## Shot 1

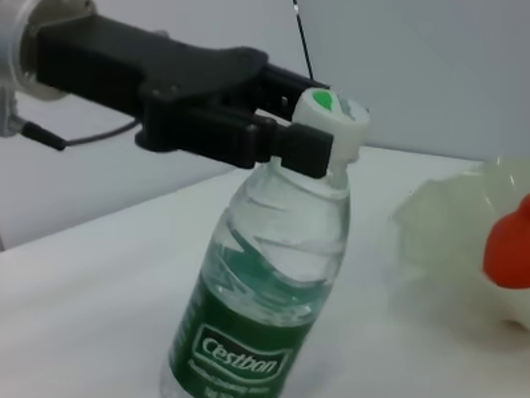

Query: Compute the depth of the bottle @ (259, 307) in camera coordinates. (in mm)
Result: About 350 mm.
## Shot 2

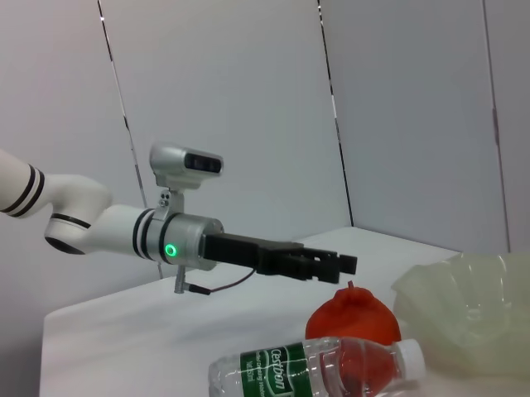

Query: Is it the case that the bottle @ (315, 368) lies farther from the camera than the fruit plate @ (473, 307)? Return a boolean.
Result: False
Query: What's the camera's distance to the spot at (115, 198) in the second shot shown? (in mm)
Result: About 875 mm.
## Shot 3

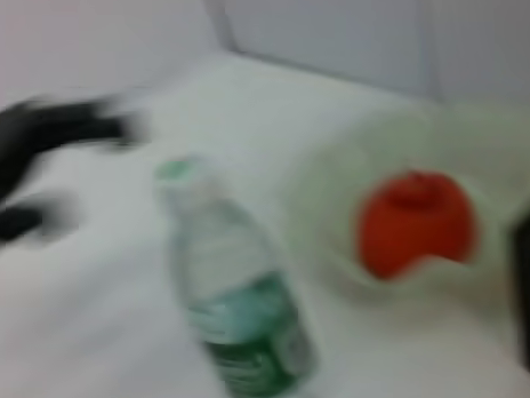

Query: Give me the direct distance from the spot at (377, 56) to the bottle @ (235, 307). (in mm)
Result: About 456 mm.
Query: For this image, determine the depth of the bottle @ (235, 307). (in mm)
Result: About 367 mm.
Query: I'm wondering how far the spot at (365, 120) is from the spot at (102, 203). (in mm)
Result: About 298 mm.
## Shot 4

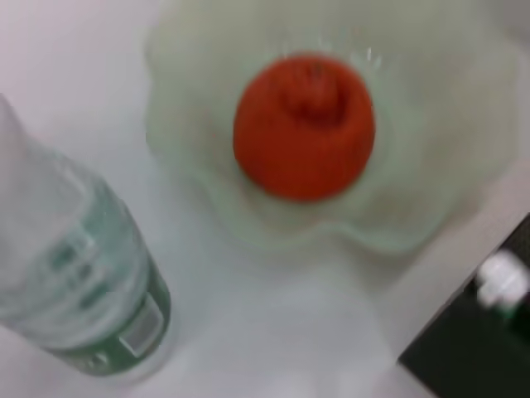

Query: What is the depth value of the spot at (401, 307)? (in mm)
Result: About 288 mm.
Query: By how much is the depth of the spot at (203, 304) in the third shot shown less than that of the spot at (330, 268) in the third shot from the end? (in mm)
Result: 120 mm.
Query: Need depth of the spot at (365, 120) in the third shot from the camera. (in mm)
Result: About 739 mm.
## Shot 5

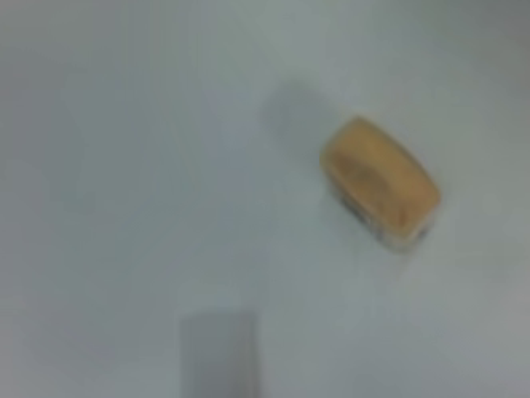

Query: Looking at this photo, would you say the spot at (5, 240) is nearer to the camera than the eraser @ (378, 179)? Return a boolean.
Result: False
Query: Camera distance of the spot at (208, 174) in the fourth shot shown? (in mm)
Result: About 285 mm.
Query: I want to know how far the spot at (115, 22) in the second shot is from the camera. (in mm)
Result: About 831 mm.
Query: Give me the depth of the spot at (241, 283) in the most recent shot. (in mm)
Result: About 205 mm.
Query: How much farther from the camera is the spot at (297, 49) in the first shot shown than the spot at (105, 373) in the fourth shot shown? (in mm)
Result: 762 mm.
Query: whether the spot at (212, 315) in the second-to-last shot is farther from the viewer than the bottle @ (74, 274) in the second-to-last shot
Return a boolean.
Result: True
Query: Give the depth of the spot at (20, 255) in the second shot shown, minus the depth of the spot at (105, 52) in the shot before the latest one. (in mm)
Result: 438 mm.
